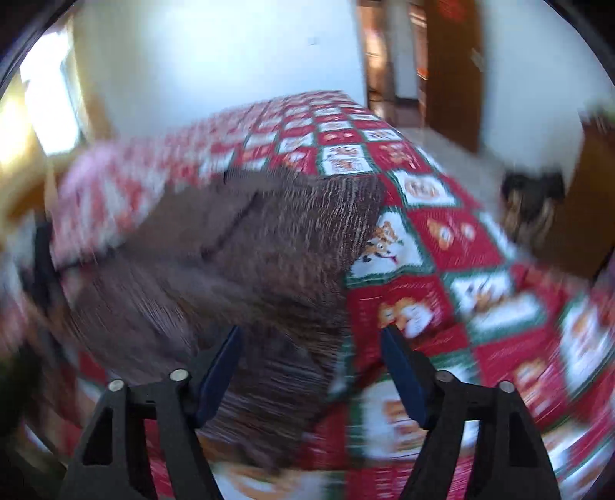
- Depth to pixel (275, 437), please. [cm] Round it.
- approximately 12 cm
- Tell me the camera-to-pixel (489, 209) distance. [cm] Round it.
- approximately 109 cm
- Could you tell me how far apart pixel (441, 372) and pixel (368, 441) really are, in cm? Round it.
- approximately 7 cm
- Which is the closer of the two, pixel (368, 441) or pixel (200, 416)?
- pixel (200, 416)
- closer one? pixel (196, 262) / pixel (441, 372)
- pixel (441, 372)
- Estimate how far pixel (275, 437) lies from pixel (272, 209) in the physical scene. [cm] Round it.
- approximately 24 cm
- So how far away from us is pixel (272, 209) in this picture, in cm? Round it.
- approximately 28 cm
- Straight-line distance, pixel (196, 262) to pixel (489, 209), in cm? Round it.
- approximately 152 cm
